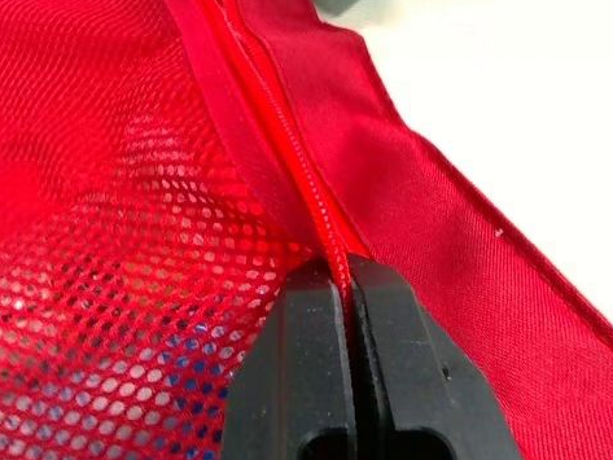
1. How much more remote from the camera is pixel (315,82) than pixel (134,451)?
~4.6 cm
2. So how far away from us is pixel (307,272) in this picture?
~8.1 cm
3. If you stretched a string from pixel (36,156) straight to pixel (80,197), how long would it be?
~2.4 cm
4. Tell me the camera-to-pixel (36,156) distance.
~13.8 cm
